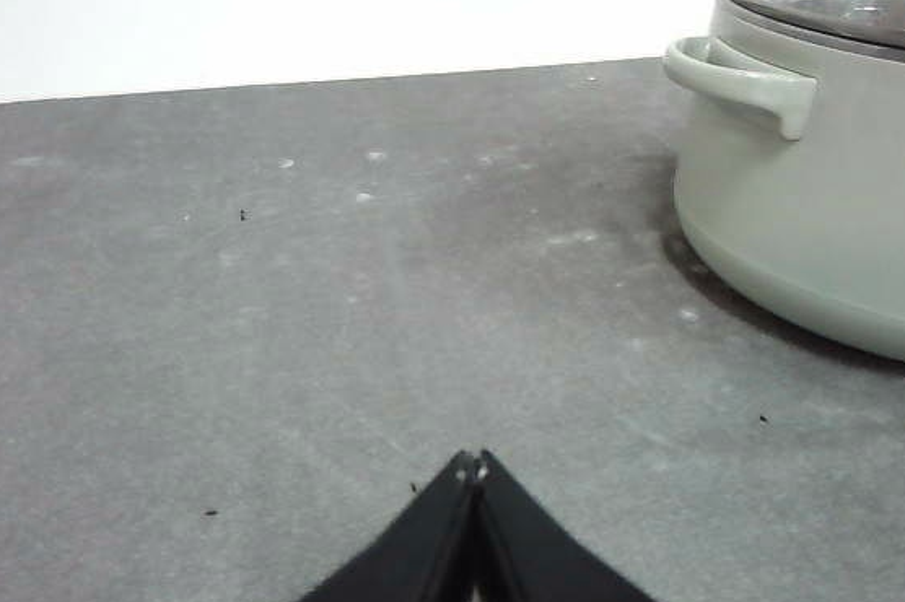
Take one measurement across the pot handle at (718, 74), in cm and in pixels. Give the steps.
Real span ≈ 6.2 cm
Edges: (666, 53), (810, 113)
Span in the image = √((810 - 666)² + (113 - 53)²) = 156 px
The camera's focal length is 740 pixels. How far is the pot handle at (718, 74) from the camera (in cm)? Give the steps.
Depth = focal length · real span / span in the image = 740 · 6.2 / 156 = 29.4 cm
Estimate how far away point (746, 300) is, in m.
0.376
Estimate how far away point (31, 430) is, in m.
0.300
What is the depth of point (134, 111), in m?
0.622
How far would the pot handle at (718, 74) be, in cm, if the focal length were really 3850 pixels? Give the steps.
Depth = focal length · real span / span in the image = 3850 · 6.2 / 156 = 153.0 cm
